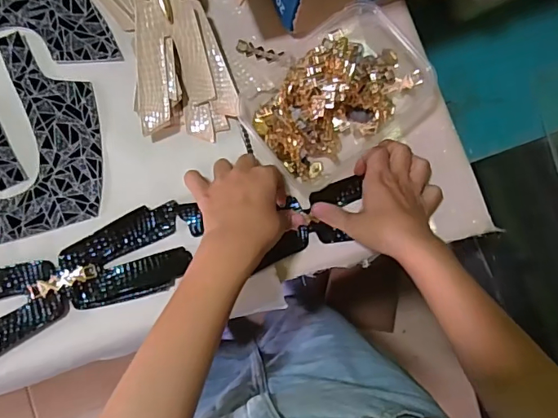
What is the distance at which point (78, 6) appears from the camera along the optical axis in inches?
18.18

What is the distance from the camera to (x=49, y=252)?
43.3 cm

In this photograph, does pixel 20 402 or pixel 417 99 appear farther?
pixel 20 402

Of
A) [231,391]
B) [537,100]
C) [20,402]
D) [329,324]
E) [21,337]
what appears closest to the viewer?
[21,337]

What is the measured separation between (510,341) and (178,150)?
1.070 ft

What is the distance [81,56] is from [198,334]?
11.76 inches

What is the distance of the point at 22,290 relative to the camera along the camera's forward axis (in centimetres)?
42.8

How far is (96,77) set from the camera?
0.460 metres

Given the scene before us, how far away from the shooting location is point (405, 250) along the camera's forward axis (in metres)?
0.388

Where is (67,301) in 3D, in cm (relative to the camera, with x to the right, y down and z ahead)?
(-19.3, 8.4, 43.3)

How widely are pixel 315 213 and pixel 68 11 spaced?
0.312 m

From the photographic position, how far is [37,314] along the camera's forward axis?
1.392 ft

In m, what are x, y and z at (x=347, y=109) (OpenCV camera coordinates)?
(0.067, -0.099, 0.473)

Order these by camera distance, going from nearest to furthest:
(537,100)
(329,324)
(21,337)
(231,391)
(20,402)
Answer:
1. (21,337)
2. (231,391)
3. (329,324)
4. (537,100)
5. (20,402)

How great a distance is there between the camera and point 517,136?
0.647 metres

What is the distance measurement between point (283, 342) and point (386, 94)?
0.336 metres

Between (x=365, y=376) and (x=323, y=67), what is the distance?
0.993 ft

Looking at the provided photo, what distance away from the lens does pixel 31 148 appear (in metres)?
0.448

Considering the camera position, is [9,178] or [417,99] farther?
[417,99]

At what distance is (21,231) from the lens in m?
0.438

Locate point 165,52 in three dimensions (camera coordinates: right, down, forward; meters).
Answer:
(-0.107, -0.147, 0.442)

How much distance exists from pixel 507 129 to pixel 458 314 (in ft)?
1.269

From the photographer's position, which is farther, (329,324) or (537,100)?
(537,100)
